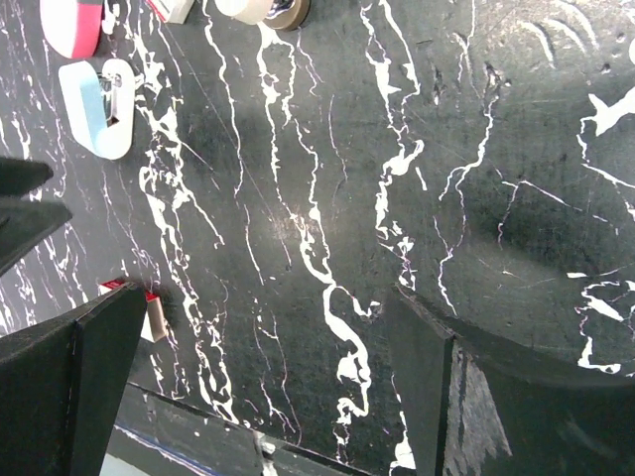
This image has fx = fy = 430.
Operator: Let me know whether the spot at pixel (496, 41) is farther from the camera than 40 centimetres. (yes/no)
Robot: No
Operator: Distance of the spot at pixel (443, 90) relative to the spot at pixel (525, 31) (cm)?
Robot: Around 3.5 centimetres, point to point.
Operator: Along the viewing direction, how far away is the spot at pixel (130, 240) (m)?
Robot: 0.348 metres or so.
